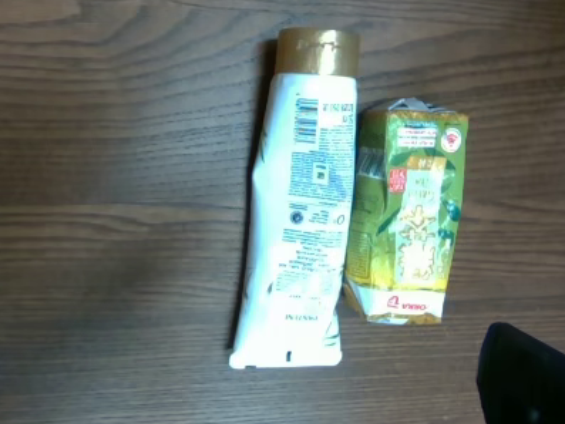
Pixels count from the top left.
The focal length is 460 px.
(1) From the camera's view, to catch the white barcode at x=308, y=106 before it topples sideways into the packet at x=409, y=181, put the support on its right or left side?
Solution: right
(2) Which direction, right or left, should a viewer glance to move from the tube over to the packet at x=409, y=181 in this picture?
Solution: right
(3) Measuring distance in pixels from the image's bottom edge, which of the white barcode or the packet at x=409, y=181 is farther?
Solution: the white barcode
